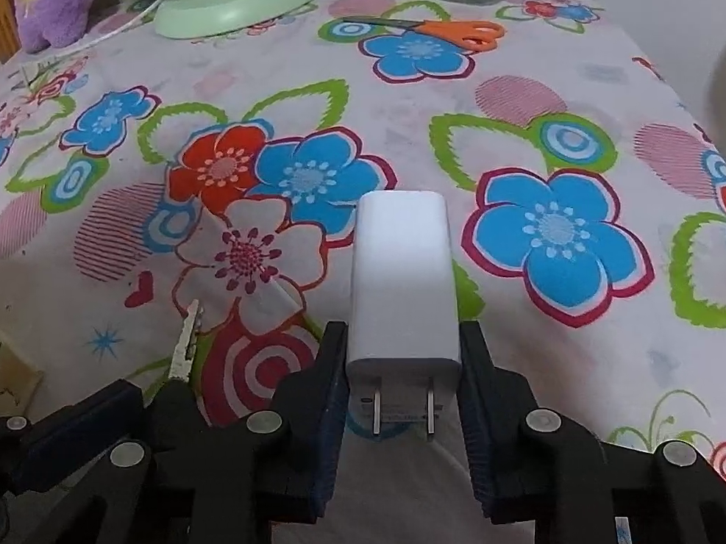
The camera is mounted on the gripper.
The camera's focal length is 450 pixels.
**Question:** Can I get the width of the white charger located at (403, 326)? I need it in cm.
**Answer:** Somewhere near 2.6 centimeters.

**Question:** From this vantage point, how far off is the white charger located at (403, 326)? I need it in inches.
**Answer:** That's 4.2 inches.

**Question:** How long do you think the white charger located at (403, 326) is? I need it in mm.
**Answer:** Somewhere around 67 millimeters.

